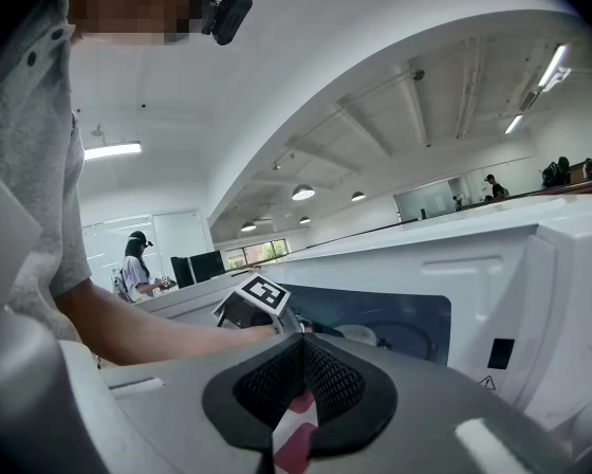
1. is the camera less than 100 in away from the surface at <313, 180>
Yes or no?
no
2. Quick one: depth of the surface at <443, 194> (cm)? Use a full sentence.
The surface at <443, 194> appears at a camera distance of 360.0 cm.
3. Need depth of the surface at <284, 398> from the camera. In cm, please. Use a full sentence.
The distance between the lens and the surface at <284, 398> is 7.0 cm.
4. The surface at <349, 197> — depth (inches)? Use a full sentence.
From where the picture was taken, the surface at <349, 197> is about 211.9 in away.
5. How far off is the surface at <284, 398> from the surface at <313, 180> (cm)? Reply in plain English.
Straight-line distance, the surface at <313, 180> to the surface at <284, 398>: 529.8 cm.
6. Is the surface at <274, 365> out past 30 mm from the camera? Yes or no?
yes
